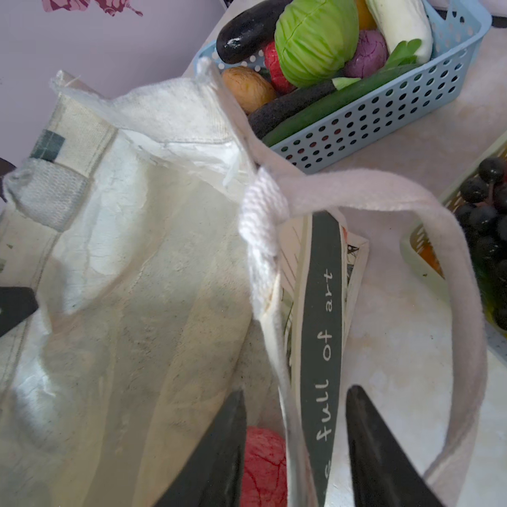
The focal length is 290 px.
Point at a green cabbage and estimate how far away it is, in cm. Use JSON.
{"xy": [319, 25], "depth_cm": 28.6}
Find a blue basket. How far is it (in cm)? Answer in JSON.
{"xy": [426, 87], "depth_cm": 29.9}
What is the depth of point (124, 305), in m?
0.22
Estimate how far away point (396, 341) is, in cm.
28.2
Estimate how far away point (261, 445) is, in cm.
24.6
